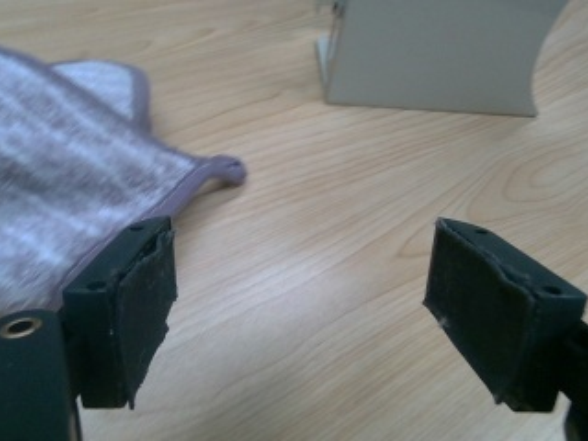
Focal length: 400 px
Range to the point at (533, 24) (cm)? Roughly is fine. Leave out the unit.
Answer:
22
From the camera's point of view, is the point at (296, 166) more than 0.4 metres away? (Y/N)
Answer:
N
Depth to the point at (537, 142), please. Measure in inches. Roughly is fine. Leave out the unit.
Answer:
10
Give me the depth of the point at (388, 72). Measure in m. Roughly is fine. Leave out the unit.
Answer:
0.24
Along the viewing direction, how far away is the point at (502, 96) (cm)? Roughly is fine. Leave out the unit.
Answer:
25
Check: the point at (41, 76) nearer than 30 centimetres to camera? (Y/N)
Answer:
Y
